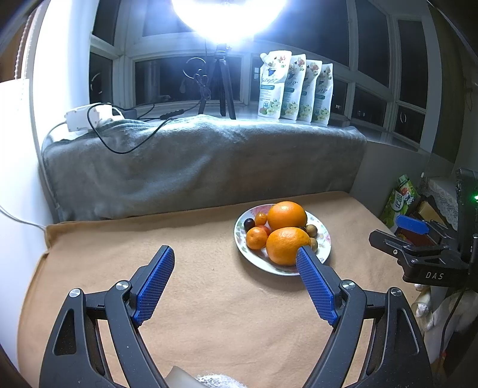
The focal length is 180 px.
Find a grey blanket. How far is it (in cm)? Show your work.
Location: (201, 161)
Opposite edges: (200, 115), (211, 206)
Span in the image = √((211 − 200)² + (206 − 115)²) = 92 px
Real span ≈ 18.2 cm
Depth = focal length × real span / span in the image = 180 × 18.2 / 92 = 35.6 cm
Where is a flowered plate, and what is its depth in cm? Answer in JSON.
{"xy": [257, 258], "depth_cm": 28.3}
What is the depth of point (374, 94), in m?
1.12
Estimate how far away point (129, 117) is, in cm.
33.4
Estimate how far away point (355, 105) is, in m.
1.17
